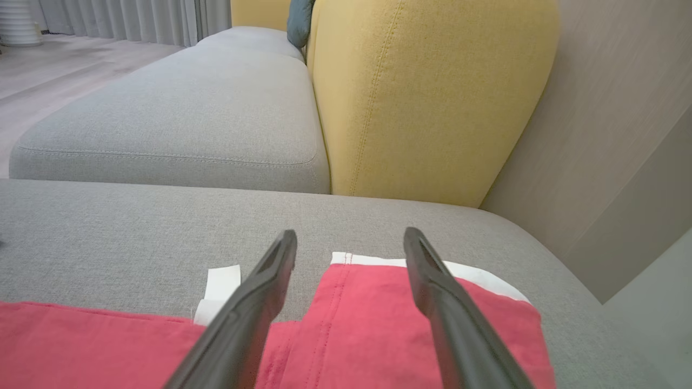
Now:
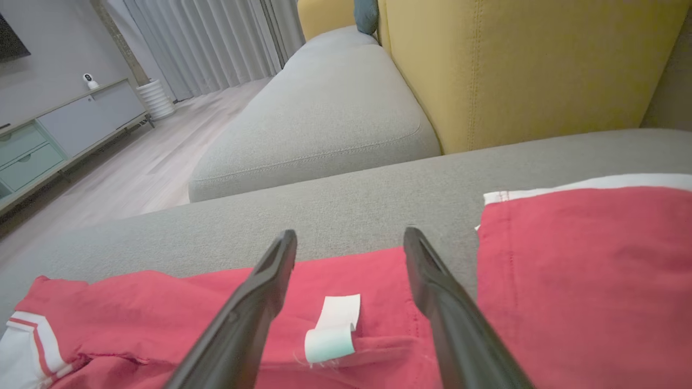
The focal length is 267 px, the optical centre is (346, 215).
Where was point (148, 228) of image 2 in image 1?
out of view
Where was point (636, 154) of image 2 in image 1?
[466, 233]
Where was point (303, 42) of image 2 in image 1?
[228, 25]
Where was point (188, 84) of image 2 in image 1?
[71, 17]
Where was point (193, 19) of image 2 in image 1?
out of view
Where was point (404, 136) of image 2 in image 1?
[296, 163]
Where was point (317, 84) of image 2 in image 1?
[223, 78]
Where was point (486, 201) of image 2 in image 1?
[333, 260]
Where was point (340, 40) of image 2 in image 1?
[266, 42]
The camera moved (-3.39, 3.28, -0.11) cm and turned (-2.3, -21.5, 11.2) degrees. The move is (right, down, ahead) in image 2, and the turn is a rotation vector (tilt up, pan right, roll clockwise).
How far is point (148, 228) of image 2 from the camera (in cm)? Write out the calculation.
In image 1: out of view, so can't triangulate
Estimated depth ≈ 37.4 cm
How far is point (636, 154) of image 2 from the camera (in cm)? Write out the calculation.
In image 1: (466, 233)
Lens distortion: too large to triangulate
Estimated depth ≈ 27.2 cm
